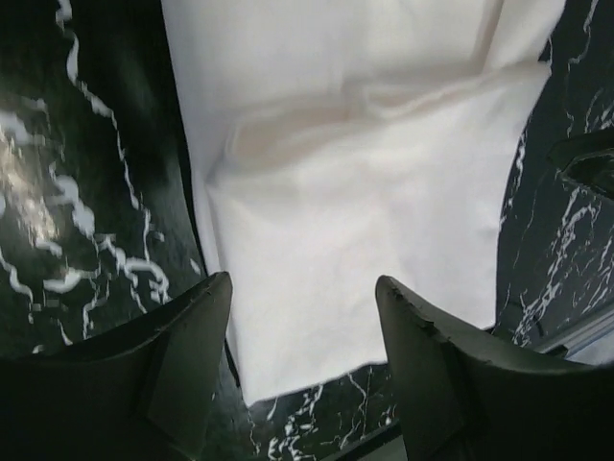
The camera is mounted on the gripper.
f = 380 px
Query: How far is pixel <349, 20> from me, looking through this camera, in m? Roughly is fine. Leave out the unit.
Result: 0.17
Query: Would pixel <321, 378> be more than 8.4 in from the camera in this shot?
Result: Yes
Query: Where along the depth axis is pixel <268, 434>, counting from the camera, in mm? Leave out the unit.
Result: 324
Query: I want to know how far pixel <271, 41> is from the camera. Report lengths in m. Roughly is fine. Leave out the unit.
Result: 0.16
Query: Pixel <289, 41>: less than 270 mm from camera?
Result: Yes
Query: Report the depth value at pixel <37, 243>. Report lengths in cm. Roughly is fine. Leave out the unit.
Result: 17
